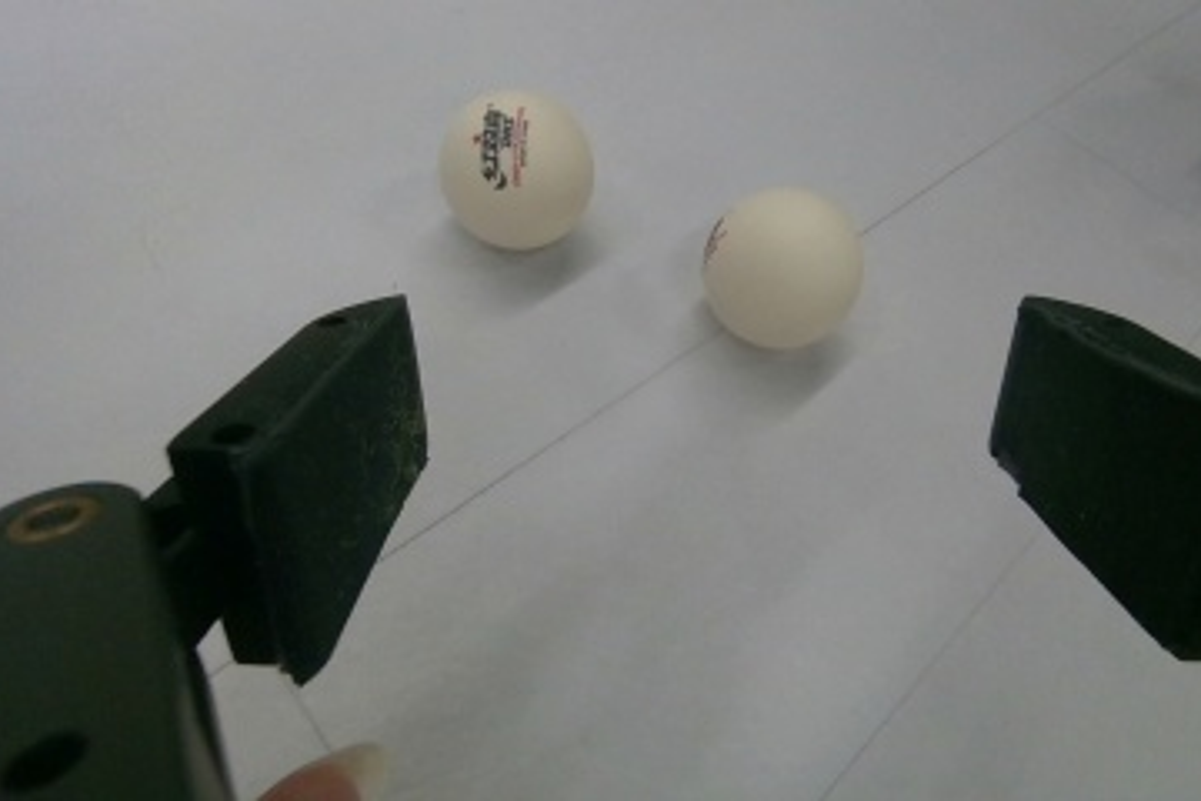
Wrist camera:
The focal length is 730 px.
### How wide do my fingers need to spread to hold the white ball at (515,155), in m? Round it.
Approx. 0.04 m.

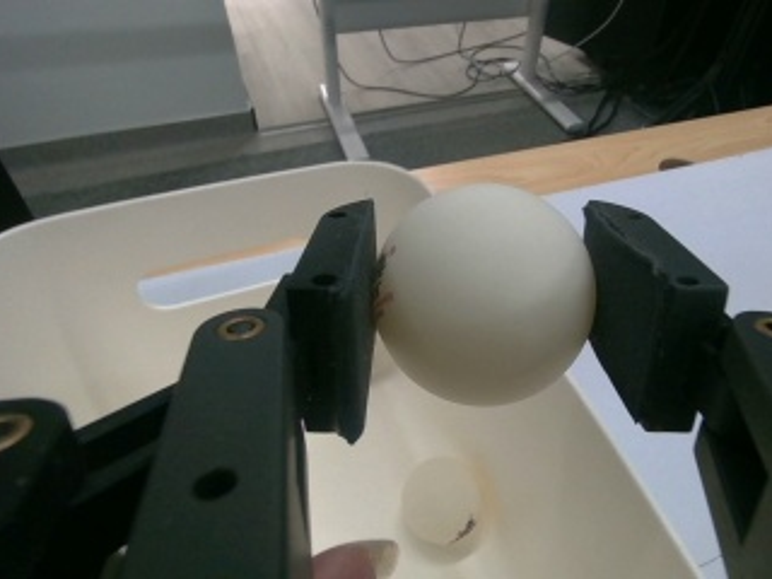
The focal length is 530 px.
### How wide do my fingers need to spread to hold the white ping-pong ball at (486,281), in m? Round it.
Approx. 0.04 m.

